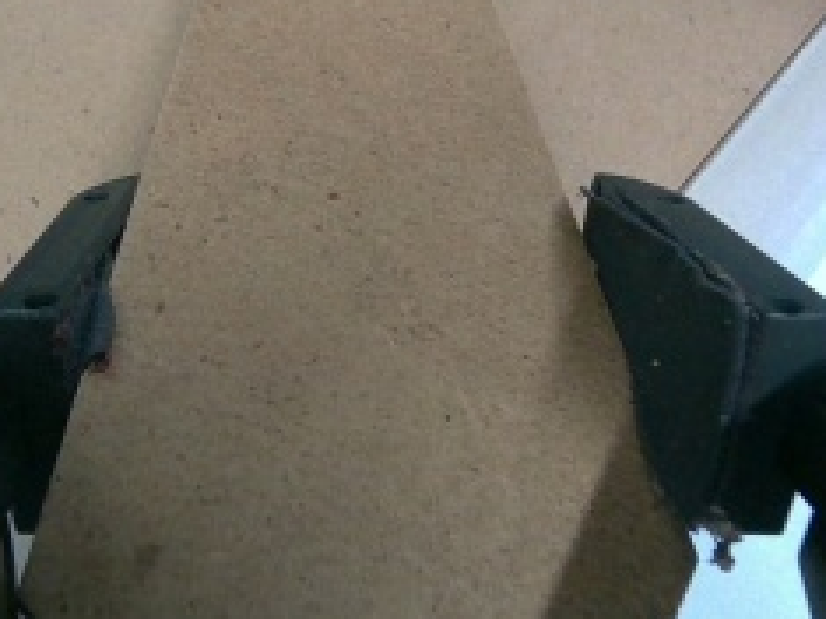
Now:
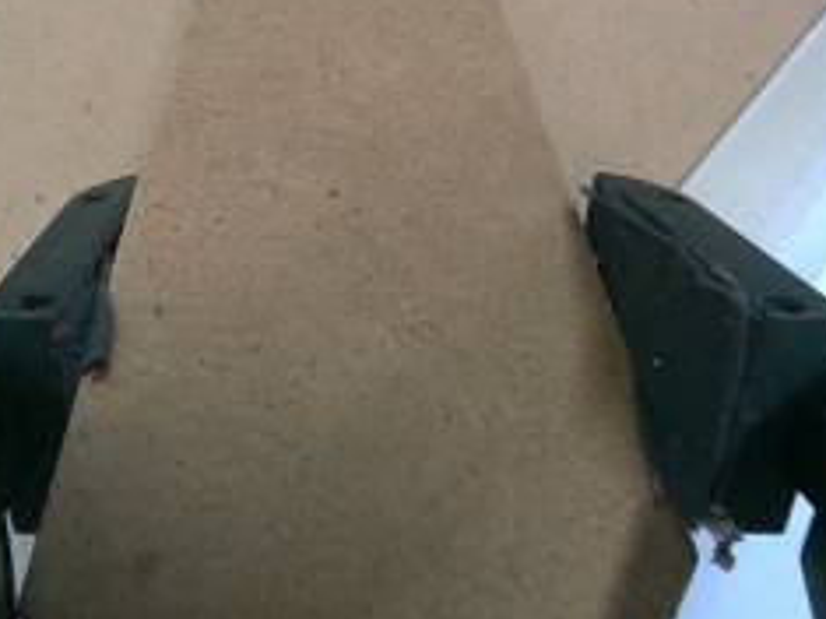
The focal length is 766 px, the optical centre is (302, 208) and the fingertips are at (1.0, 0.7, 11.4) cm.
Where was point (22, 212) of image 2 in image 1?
[16, 214]
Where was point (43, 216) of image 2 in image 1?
[40, 217]
